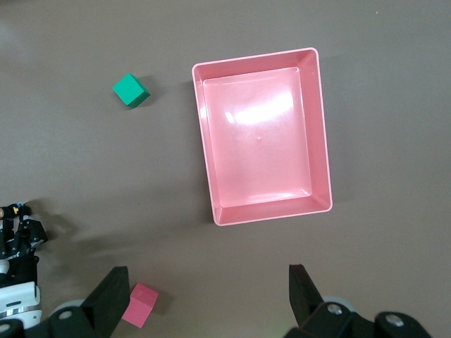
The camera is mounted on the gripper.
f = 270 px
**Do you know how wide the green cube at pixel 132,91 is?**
around 55 mm

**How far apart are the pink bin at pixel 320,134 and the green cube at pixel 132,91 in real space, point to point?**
around 400 mm

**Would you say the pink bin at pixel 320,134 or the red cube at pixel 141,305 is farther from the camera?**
the red cube

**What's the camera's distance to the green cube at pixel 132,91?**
around 570 mm

